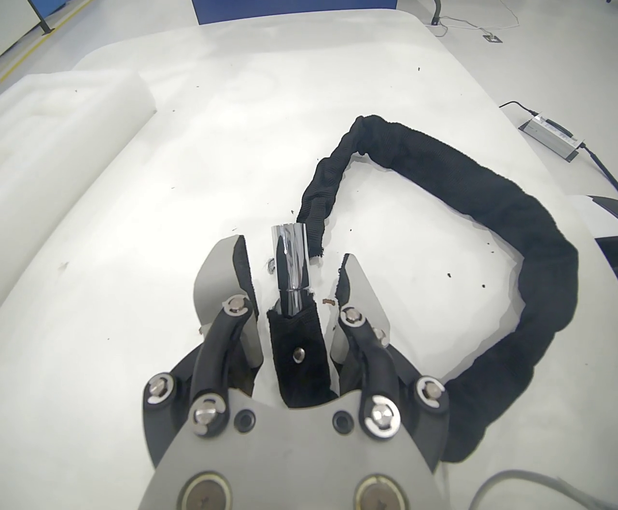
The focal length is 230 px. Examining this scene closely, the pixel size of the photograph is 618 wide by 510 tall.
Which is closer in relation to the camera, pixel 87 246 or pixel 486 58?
pixel 87 246

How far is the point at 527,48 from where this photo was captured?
1503mm

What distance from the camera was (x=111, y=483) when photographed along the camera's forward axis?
0.11m

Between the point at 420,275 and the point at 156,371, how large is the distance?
0.18 m

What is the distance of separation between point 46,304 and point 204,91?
0.28m

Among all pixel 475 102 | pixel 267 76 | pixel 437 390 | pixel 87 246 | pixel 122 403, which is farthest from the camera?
pixel 267 76

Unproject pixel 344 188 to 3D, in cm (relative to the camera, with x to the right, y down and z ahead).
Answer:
(4.1, -5.9, 19.2)

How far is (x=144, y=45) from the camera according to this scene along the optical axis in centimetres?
36.6

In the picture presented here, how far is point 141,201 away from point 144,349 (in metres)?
0.13

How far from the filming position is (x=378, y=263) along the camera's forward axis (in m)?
0.16

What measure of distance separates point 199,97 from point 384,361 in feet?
1.11

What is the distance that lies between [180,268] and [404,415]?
0.16 meters

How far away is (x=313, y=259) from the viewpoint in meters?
0.16

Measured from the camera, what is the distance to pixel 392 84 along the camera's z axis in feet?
0.85

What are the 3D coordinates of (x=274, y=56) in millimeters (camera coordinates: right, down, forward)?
(-29, -281, 308)

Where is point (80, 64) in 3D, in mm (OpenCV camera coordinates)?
(-383, -345, 363)

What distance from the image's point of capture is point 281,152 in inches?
8.59

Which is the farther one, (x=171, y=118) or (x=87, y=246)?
(x=171, y=118)

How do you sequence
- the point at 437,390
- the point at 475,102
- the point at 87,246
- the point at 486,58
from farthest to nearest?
the point at 486,58 → the point at 475,102 → the point at 87,246 → the point at 437,390

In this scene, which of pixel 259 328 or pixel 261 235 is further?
pixel 261 235

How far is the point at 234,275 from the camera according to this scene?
93 mm

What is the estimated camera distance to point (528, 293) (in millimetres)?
128

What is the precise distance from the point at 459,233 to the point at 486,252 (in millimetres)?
22
